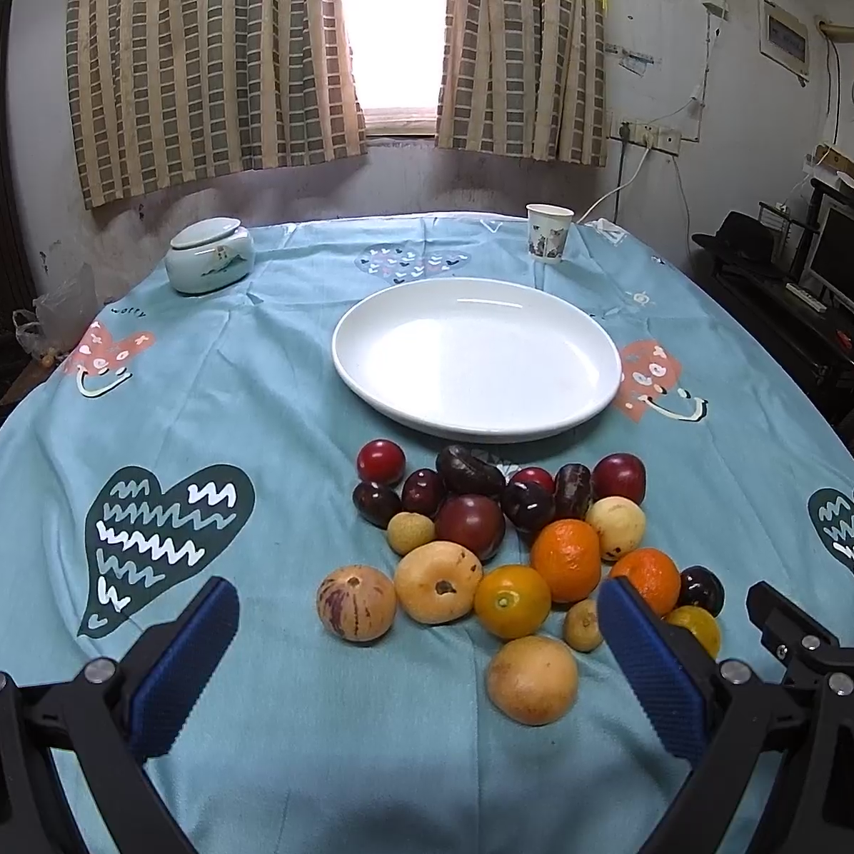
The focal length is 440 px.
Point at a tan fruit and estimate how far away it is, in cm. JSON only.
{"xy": [438, 578], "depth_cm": 21.6}
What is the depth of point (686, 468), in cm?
30.5
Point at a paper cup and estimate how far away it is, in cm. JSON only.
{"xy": [549, 223], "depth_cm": 55.6}
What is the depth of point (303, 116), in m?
0.84
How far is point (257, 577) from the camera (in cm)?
24.4
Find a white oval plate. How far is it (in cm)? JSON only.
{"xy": [478, 359], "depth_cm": 39.6}
